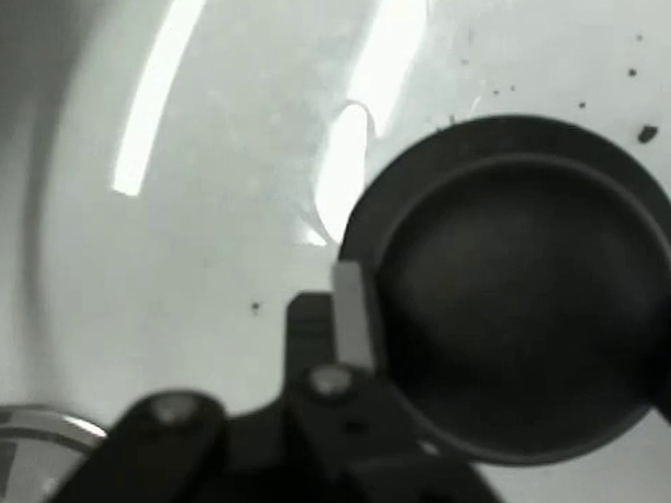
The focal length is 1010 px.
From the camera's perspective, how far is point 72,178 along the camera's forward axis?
0.256m

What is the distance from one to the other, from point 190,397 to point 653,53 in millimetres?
157

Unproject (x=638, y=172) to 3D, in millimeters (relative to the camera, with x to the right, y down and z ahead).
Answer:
(49, -13, 165)

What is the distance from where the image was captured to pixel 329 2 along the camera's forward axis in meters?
0.242

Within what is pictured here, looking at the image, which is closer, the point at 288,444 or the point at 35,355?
the point at 288,444

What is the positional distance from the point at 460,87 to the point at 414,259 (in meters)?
0.093

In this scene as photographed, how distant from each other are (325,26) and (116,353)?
0.098 meters

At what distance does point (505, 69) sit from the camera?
0.238 m

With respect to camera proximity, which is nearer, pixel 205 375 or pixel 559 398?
pixel 559 398

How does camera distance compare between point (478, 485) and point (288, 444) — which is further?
point (288, 444)

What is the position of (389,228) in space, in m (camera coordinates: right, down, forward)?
(0.009, -0.004, 0.162)

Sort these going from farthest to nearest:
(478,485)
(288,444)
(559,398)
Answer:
(559,398) > (288,444) > (478,485)

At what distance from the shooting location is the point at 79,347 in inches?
10.31

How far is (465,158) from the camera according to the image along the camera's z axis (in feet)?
0.538

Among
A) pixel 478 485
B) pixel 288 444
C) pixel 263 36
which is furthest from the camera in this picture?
pixel 263 36

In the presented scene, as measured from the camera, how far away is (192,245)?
254 millimetres

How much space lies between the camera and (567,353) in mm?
152

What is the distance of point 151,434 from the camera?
0.377 feet

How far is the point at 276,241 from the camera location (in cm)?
25.1

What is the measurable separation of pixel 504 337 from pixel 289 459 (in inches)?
1.81

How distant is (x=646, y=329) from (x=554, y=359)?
0.58 inches

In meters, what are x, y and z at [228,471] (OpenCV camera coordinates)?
(-0.012, 0.025, 0.117)

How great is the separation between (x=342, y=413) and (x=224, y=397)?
0.141 m
